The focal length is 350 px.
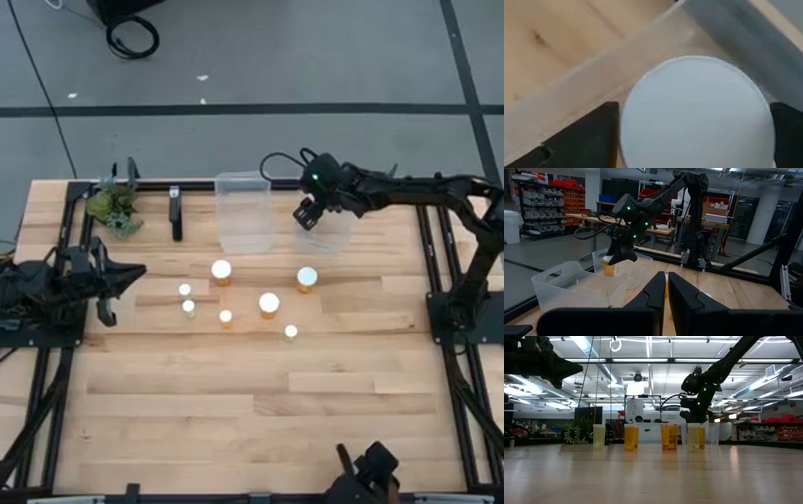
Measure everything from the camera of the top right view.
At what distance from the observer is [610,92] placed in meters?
0.165

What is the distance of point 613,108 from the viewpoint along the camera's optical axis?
0.329ft

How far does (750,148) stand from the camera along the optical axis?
101mm

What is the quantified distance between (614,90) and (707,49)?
53 mm

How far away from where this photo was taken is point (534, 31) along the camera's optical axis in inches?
6.49

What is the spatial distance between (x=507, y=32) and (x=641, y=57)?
6.4cm

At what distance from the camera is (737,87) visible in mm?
103

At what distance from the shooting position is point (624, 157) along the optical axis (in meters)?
0.096

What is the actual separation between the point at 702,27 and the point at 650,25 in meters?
0.028

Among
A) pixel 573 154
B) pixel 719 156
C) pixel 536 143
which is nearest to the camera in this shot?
pixel 573 154

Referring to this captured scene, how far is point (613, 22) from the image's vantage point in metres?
0.172

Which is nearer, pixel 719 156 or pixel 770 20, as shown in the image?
pixel 719 156

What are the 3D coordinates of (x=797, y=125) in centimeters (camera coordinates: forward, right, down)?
(8.8, 3.7, 1.0)

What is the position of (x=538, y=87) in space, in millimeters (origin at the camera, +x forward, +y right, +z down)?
(161, -53, 1)

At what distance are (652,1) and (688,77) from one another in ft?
0.286

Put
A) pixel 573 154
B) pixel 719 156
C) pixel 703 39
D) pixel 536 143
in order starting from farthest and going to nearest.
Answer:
1. pixel 703 39
2. pixel 536 143
3. pixel 719 156
4. pixel 573 154

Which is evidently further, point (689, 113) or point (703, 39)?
point (703, 39)

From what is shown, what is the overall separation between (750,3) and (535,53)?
108 millimetres

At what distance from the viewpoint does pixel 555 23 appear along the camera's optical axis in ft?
0.548

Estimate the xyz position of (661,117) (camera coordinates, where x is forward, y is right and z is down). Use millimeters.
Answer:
(99, 3, 9)

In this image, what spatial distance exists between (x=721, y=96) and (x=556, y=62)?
92 mm

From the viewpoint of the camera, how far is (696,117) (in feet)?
0.328

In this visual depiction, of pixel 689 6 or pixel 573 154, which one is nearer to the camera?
pixel 573 154
